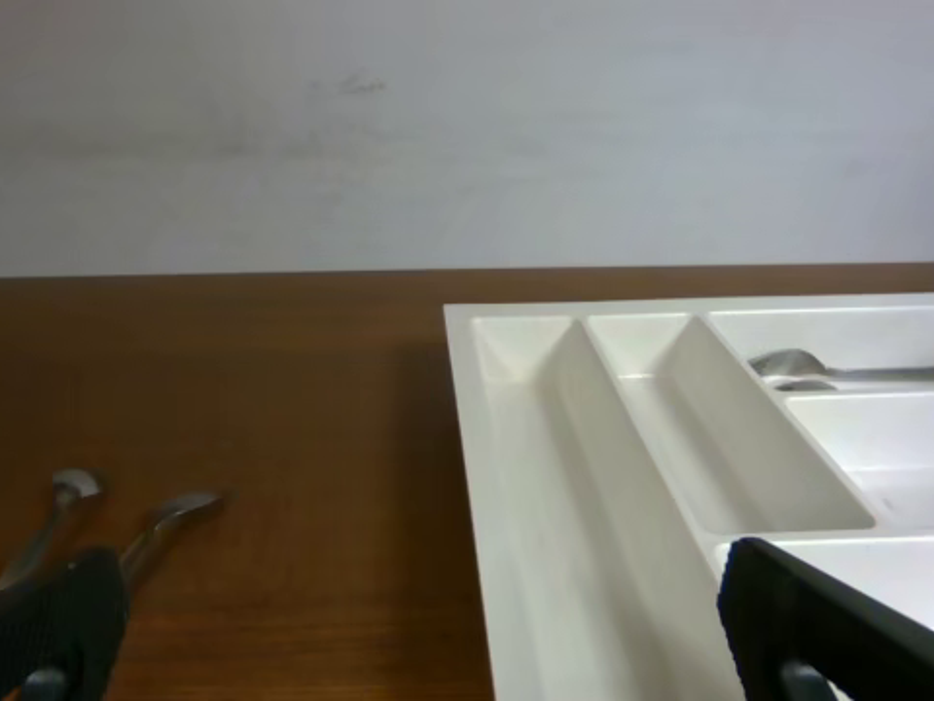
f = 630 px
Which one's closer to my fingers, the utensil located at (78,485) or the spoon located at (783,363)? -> utensil
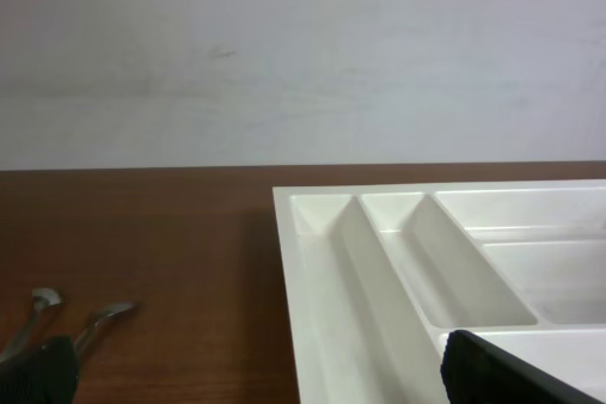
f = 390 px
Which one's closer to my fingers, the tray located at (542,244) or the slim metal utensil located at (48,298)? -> slim metal utensil
